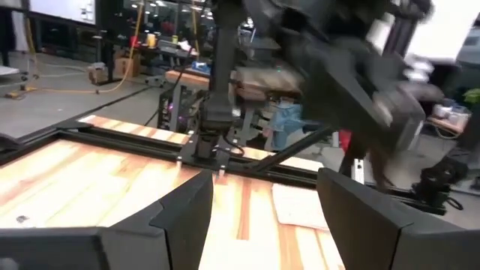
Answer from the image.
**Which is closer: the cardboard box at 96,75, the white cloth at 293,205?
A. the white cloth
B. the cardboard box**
A

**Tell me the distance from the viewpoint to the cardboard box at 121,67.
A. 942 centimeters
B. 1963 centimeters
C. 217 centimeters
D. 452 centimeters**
D

